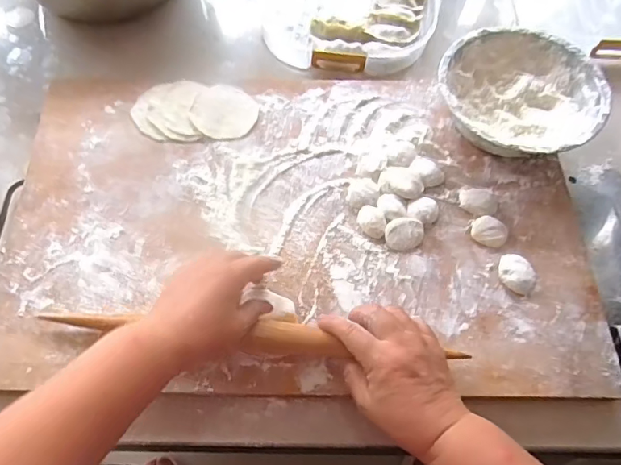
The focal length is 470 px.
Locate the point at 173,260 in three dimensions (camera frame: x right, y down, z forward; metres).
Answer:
(-0.133, 0.028, 0.446)

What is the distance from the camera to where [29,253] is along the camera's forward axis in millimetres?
437

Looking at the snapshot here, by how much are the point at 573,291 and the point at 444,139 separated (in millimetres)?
198

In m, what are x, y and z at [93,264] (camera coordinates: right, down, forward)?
(-0.209, 0.031, 0.436)

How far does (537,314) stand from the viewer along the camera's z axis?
44.4cm

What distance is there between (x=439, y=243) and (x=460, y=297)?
0.187 ft

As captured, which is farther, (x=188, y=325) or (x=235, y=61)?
(x=235, y=61)

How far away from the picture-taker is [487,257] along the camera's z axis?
46.8 cm

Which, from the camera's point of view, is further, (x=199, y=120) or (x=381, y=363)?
(x=199, y=120)

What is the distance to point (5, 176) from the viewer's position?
0.503m

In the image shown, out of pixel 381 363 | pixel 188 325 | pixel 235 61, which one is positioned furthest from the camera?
pixel 235 61

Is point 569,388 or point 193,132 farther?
point 193,132

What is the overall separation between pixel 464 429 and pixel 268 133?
349 millimetres

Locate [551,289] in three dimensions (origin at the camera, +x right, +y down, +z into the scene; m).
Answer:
(0.222, 0.055, 0.457)

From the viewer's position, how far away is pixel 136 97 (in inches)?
21.40

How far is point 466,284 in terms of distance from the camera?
0.454m

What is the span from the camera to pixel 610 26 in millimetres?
657

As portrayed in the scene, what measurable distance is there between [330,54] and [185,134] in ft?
0.663

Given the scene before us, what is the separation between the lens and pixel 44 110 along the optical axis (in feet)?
1.713

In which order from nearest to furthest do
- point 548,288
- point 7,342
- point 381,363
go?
point 381,363, point 7,342, point 548,288

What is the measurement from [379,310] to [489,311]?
12.4cm

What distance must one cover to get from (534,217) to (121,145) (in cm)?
43.3

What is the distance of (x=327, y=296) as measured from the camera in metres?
0.441
